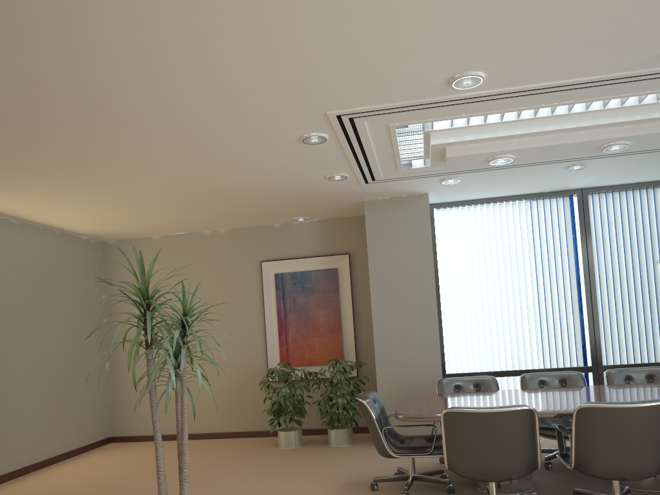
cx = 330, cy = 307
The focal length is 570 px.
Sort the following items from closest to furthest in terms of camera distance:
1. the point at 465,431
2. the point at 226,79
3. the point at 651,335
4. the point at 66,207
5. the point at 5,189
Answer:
the point at 226,79, the point at 465,431, the point at 5,189, the point at 66,207, the point at 651,335

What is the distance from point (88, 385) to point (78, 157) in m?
4.31

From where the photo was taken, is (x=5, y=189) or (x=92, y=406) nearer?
(x=5, y=189)

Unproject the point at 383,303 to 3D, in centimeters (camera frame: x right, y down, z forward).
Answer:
(65, -6, 698)

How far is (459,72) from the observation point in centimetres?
364

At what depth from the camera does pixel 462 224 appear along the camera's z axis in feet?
24.9

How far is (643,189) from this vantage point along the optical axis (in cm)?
723

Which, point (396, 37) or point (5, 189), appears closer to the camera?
point (396, 37)

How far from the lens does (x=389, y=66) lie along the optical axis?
349cm

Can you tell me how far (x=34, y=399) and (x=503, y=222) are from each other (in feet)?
20.9

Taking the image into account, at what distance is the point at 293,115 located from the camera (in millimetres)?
4174

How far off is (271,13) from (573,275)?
5.76m

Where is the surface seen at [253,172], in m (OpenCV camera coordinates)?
(-0.75, -1.32, 5.55)

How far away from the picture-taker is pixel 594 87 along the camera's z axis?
4.00m

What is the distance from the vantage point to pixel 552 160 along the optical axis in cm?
580

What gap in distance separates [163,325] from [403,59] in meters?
2.17

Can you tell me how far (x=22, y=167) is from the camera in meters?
4.94

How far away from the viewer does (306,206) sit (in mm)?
7200

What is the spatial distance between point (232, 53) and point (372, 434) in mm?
3182

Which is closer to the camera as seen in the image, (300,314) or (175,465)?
(175,465)

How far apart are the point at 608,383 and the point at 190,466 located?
4645mm

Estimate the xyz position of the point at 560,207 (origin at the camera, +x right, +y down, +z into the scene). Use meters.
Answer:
(2.99, -1.31, 7.39)

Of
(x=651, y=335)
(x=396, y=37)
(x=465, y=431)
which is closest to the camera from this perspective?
(x=396, y=37)
